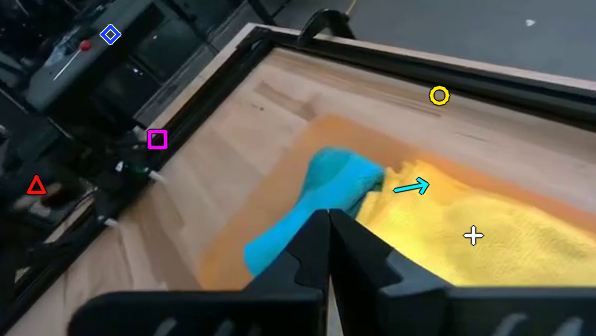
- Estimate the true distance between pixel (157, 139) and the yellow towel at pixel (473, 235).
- approximately 0.547m
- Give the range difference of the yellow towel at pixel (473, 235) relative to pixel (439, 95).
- approximately -0.144m
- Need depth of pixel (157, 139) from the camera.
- approximately 0.587m
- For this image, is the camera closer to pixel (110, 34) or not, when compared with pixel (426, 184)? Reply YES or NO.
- NO
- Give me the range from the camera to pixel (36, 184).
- approximately 0.283m
